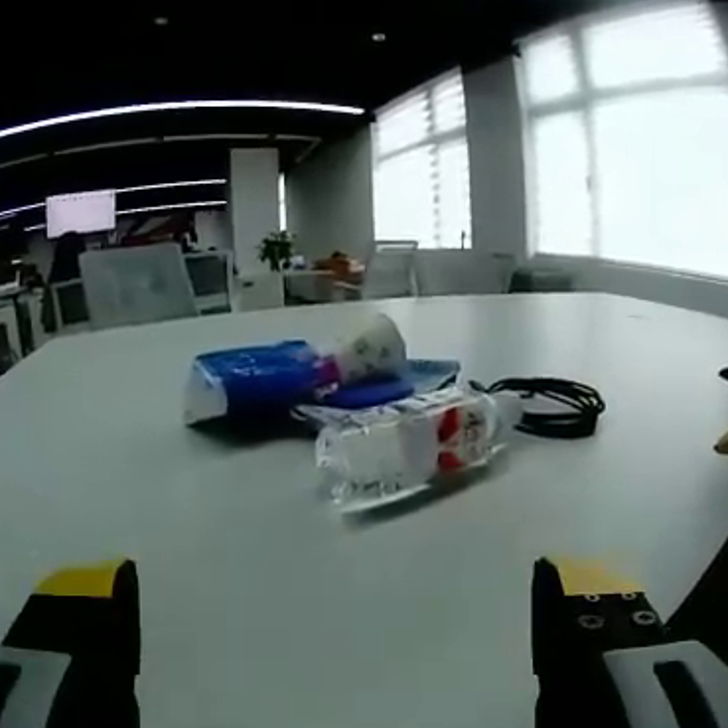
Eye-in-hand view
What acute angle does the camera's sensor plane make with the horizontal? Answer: roughly 75°
